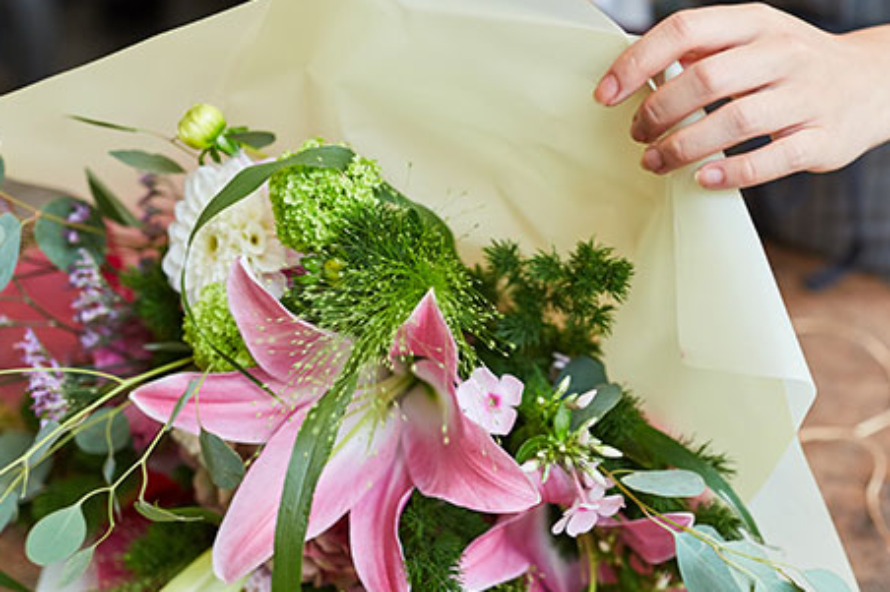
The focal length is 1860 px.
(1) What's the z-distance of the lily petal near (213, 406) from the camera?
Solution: 89.2 centimetres.
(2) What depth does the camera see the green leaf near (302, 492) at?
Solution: 84.8 centimetres.
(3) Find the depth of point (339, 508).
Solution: 87.8 centimetres.
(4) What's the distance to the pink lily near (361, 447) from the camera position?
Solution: 89.4 centimetres.
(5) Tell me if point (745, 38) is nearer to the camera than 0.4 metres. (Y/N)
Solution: N.
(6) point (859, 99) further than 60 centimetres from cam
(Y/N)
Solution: Y.
